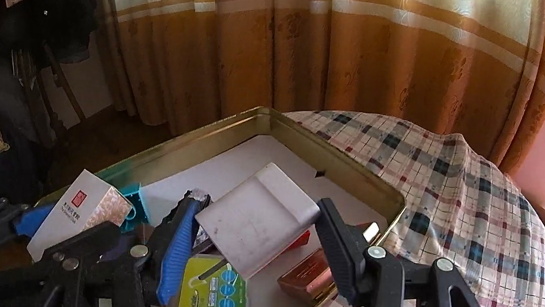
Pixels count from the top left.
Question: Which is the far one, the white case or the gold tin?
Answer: The gold tin

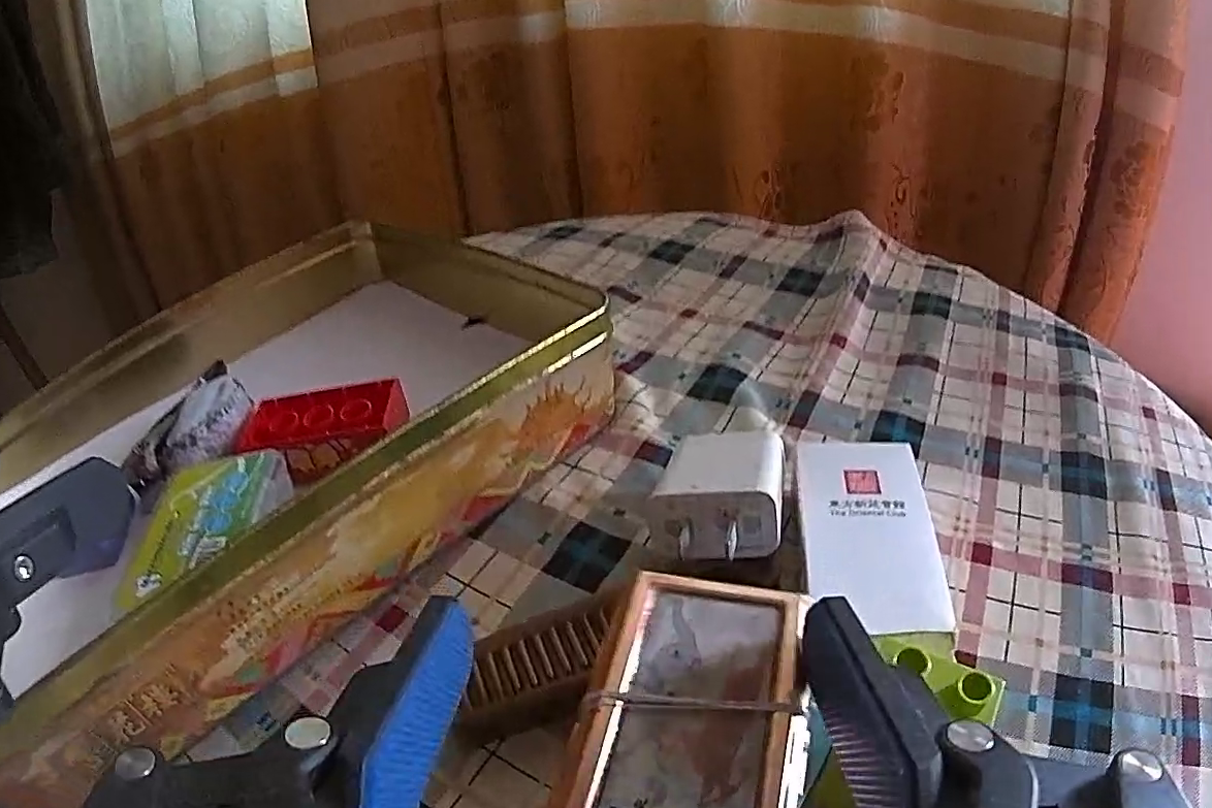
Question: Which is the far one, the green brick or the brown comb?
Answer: The brown comb

